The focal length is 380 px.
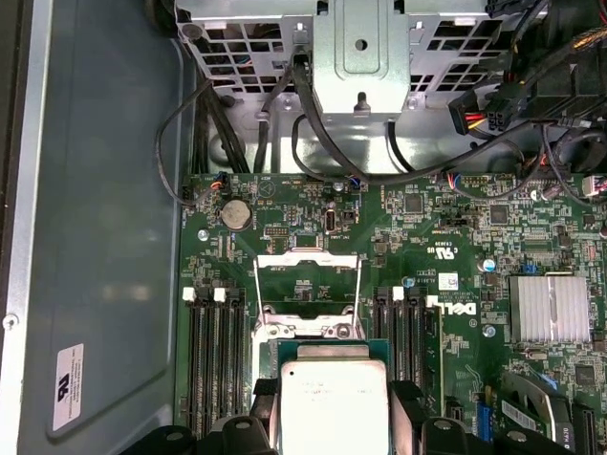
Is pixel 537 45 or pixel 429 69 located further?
pixel 429 69

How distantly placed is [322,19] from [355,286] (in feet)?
0.530

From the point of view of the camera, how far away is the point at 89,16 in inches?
6.01

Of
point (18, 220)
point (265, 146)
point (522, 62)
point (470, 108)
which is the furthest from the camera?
point (265, 146)

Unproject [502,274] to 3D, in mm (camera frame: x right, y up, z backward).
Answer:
(135, -32, -254)

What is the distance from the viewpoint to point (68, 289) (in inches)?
5.62

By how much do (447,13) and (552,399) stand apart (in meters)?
0.200

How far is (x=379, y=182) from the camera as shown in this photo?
0.253 metres

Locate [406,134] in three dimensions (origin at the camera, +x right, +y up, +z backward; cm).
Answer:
(7.7, 6.9, -28.1)

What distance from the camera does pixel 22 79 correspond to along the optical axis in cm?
12.3

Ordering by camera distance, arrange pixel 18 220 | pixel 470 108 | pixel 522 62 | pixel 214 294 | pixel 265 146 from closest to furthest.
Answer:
pixel 18 220 → pixel 522 62 → pixel 470 108 → pixel 214 294 → pixel 265 146

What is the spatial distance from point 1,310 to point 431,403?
0.226m

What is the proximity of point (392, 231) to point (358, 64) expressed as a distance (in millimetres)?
116

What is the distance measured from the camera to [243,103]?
293 millimetres

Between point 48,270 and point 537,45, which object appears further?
point 537,45

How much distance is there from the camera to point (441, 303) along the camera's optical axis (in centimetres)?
25.4

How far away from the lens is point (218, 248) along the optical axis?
265 mm

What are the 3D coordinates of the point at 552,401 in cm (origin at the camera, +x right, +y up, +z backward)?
(12.2, -8.6, -18.2)

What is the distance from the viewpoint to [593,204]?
0.255 m

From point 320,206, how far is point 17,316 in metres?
0.186

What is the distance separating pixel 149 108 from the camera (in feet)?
0.721
